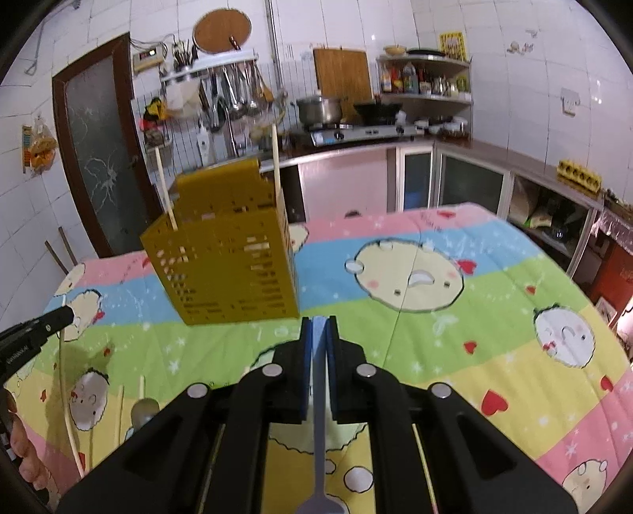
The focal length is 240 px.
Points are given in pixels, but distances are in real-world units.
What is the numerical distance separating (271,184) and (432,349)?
0.795 ft

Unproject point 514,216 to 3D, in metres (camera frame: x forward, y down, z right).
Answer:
(0.996, -0.235, 1.073)

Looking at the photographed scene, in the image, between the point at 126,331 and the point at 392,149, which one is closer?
the point at 126,331

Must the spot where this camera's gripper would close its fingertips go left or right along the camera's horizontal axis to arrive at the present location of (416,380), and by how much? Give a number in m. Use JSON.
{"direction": "right", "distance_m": 0.085}

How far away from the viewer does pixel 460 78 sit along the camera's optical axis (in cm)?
123.5

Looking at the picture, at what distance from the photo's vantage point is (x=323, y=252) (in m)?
0.35

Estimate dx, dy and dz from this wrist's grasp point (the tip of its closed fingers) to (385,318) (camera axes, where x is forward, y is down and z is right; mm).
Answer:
(115, 25, 71)

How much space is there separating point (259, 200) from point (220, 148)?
4.352ft

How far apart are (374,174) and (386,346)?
1247mm

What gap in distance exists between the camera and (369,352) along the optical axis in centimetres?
21.5

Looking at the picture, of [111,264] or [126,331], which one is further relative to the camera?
[111,264]

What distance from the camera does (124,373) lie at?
0.20 m

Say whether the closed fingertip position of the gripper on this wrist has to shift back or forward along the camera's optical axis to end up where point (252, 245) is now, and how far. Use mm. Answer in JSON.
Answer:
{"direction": "forward", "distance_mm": 91}

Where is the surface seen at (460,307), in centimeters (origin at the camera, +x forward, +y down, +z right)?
(23.3, 5.3, 15.8)

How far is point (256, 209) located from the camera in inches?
10.96

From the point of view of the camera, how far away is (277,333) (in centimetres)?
25.1

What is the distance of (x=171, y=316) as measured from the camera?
0.28 m

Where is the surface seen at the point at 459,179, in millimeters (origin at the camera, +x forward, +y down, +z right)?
(1238, -482, 855)

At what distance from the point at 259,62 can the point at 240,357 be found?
5.340ft

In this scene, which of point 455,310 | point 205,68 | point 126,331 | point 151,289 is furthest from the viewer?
point 205,68

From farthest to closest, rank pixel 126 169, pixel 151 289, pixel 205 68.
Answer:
pixel 126 169 > pixel 205 68 > pixel 151 289

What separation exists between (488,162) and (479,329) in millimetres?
1225

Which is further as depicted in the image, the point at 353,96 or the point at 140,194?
the point at 353,96

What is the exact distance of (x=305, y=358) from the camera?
3.21 inches

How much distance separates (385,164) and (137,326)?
1373 millimetres

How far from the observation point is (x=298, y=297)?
0.934 ft

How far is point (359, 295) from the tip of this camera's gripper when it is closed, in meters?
0.16
